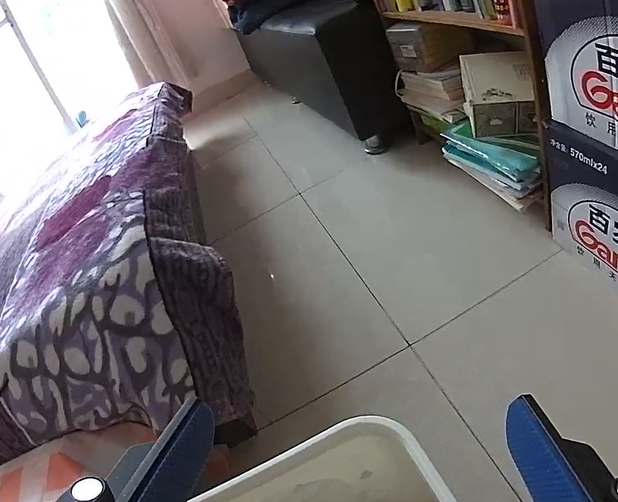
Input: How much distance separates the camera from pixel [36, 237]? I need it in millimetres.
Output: approximately 679 mm
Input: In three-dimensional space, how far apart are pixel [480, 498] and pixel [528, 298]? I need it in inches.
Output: approximately 12.9 in
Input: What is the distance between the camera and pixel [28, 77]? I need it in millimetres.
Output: approximately 1931 mm
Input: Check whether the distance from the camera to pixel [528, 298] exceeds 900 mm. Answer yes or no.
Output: no
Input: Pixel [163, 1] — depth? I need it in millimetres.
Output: approximately 1903 mm
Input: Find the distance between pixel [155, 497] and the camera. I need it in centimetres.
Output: approximately 7.5 cm
